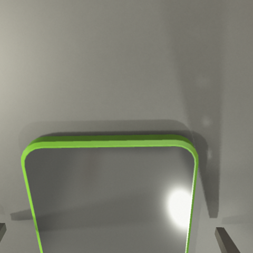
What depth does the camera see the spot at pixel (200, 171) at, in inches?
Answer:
Around 4.6 in
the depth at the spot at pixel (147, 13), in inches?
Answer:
Around 3.5 in
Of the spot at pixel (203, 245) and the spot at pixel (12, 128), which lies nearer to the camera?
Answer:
The spot at pixel (12, 128)
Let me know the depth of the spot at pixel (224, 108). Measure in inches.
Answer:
Around 4.1 in
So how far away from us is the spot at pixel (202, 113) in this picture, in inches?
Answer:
Around 4.1 in
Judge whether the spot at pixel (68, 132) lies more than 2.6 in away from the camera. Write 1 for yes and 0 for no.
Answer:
1
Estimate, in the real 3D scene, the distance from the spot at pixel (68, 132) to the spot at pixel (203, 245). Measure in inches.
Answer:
Around 3.7 in
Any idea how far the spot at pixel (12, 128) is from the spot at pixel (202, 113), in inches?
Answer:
Around 3.1 in
